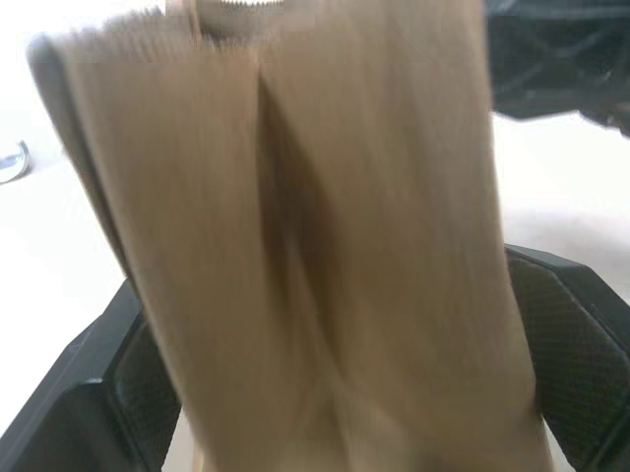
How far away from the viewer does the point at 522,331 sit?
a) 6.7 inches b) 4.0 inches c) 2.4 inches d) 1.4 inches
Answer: c) 2.4 inches
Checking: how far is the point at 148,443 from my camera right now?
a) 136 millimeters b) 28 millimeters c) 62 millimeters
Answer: c) 62 millimeters
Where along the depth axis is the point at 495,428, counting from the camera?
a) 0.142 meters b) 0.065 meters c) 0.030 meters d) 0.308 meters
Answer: b) 0.065 meters
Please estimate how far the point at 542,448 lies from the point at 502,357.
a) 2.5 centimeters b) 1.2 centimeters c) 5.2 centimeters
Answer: a) 2.5 centimeters
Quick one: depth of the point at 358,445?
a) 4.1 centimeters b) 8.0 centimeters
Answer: b) 8.0 centimeters
